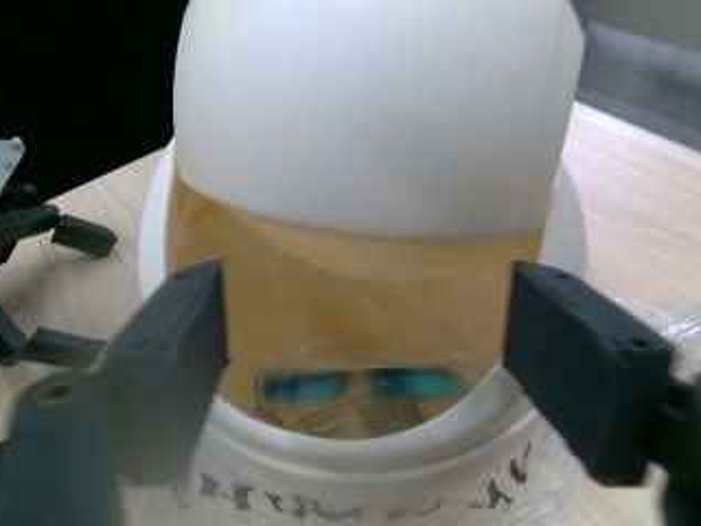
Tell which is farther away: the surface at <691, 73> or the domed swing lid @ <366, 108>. the surface at <691, 73>
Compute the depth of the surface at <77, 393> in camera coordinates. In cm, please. roughly 6.0 cm
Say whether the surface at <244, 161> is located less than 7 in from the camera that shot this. yes
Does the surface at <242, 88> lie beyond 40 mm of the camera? yes
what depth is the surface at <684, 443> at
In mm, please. roughly 65 mm
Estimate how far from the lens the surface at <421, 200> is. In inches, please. roughly 3.3 in
